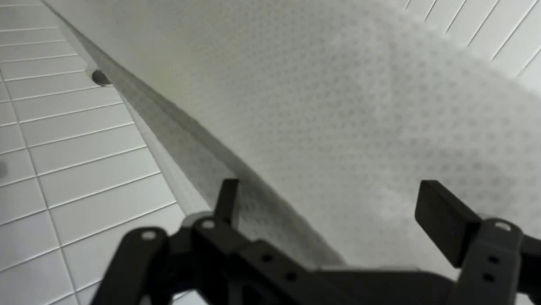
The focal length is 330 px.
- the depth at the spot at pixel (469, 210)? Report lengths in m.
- 0.127 m
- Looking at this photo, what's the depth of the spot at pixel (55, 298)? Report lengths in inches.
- 16.8 in
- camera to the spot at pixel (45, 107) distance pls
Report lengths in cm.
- 67.3 cm
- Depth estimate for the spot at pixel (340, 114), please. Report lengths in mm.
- 195 mm
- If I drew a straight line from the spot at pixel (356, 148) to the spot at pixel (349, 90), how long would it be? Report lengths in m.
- 0.034 m
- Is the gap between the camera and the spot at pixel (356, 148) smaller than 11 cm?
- no
